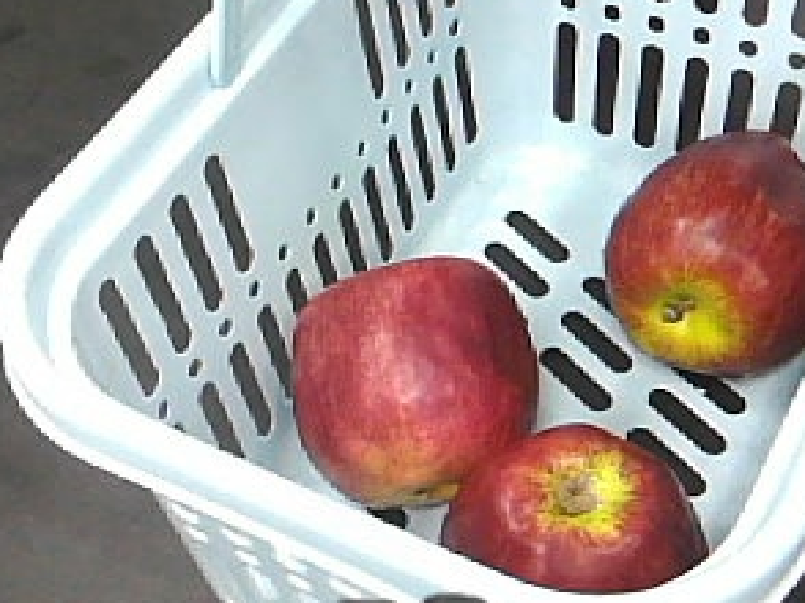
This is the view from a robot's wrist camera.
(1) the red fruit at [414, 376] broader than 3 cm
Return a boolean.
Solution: true
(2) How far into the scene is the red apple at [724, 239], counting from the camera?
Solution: roughly 40.8 cm
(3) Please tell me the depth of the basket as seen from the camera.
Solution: roughly 45.2 cm
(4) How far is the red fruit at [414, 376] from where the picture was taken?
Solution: roughly 39.1 cm
